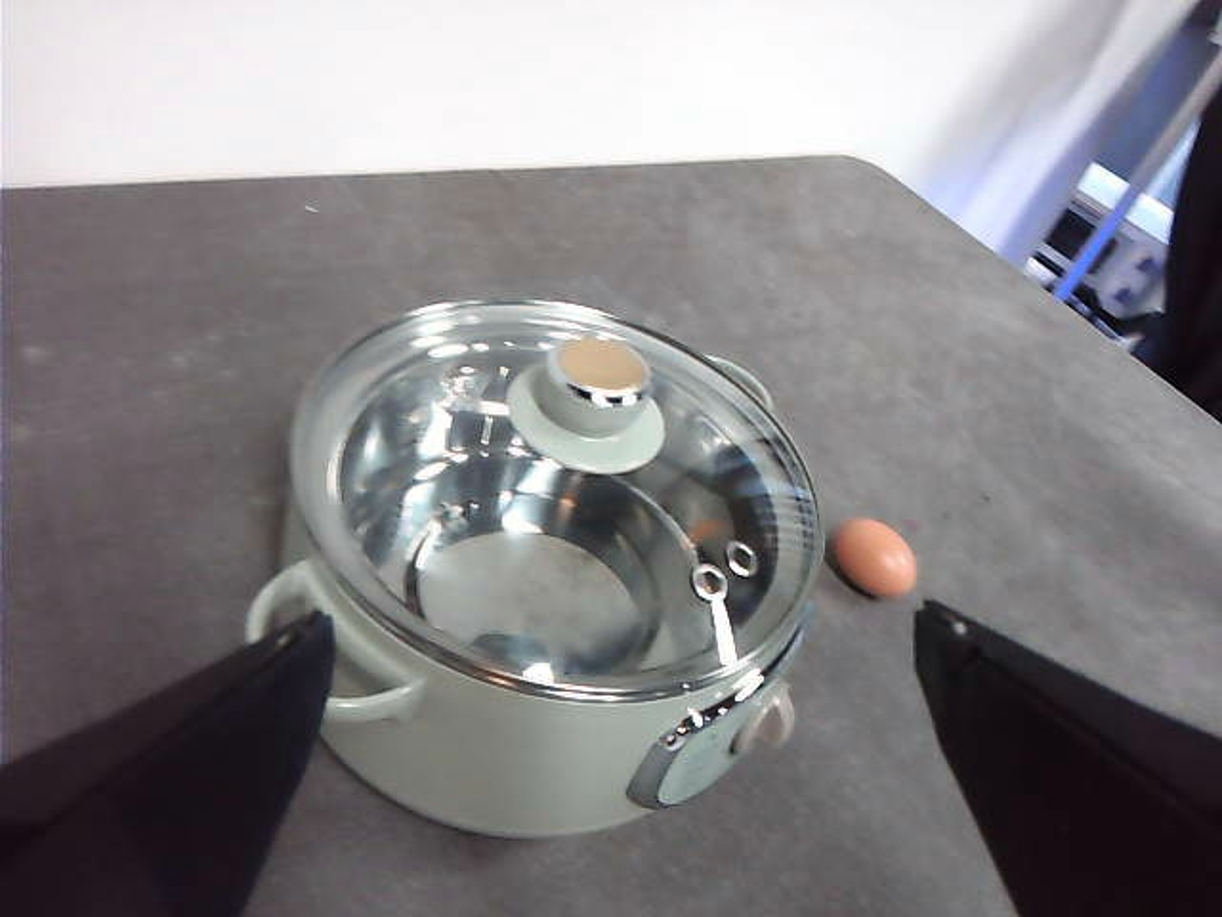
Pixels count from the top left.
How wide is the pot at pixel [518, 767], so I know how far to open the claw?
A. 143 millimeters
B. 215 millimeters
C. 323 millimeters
B
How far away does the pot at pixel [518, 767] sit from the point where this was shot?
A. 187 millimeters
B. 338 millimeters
B
